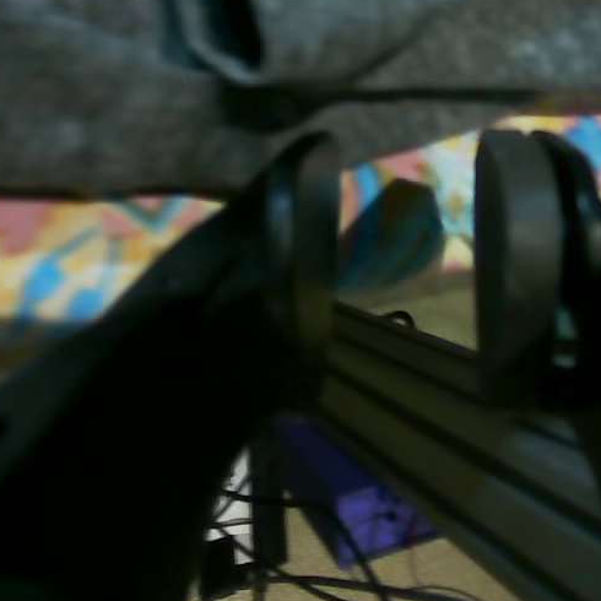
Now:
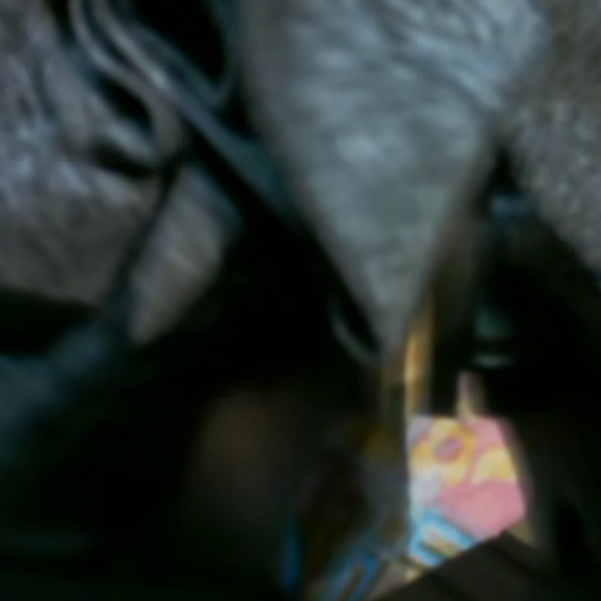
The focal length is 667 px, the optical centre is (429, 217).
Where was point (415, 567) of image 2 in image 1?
[473, 249]
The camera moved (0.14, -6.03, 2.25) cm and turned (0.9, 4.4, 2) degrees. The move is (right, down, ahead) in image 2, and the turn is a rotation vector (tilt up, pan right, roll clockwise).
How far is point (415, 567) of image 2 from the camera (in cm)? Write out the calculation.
Match in image 1: (473, 249)
Lens distortion: small
Corrected for the turn = (473, 249) rotated by (-0.9, -4.4, -2) degrees = (423, 259)
Shift in y = 259 − 567 = -308 px
Pixels from centre = 259 − 217 = 42 px
Depth = (focal length × move down − pixels from centre × move ahead) ÷ shift = (667 × (-6.03) − 42 × 2.25) ÷ (-308) = (-4022.01 − 94.5) ÷ (-308) = -4116.51 ÷ (-308) = 13.4 cm
